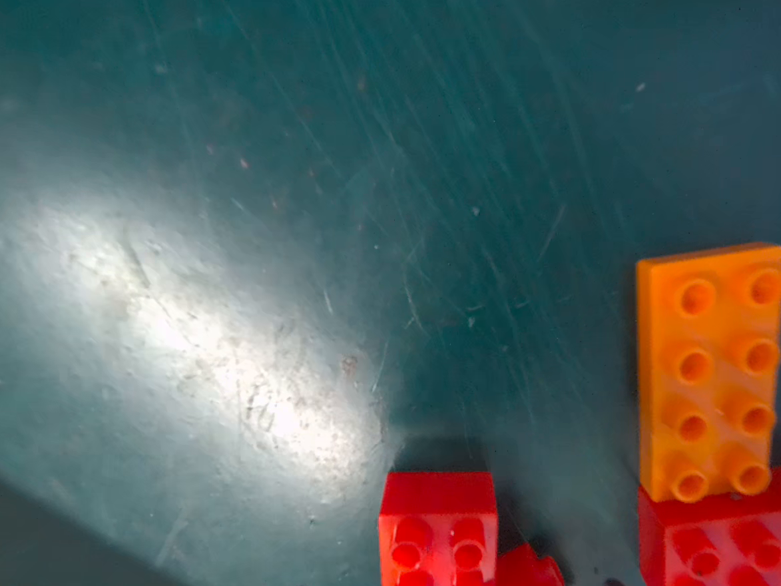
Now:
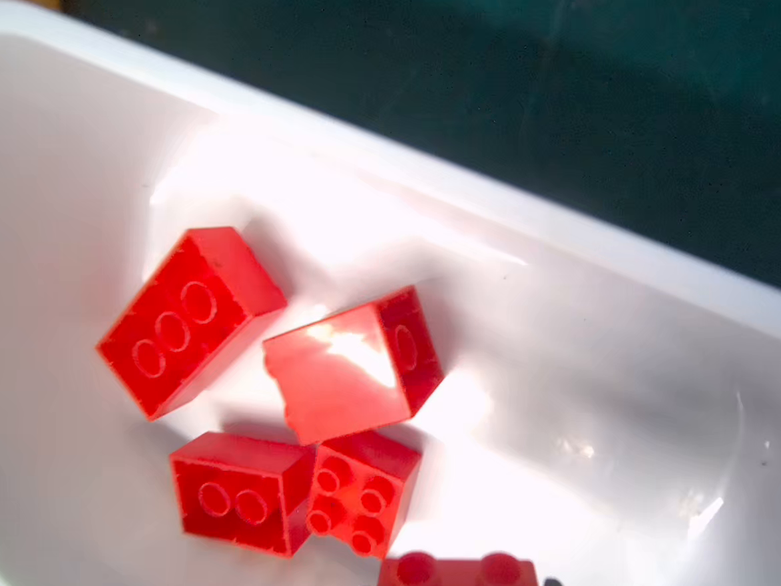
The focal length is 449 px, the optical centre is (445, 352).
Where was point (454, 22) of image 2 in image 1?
[80, 532]
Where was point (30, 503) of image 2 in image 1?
out of view
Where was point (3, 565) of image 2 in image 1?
out of view
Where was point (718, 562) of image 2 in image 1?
out of view
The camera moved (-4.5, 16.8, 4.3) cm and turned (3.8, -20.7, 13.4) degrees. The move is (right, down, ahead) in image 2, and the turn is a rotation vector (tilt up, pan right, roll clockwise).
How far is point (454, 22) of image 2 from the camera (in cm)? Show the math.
In image 1: (80, 532)
Lens distortion: small, but non-square pixels can throw off triangulation
Estimated depth ≈ 12.4 cm
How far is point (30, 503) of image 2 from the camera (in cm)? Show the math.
In image 1: out of view, so can't triangulate
Estimated depth ≈ 15.4 cm
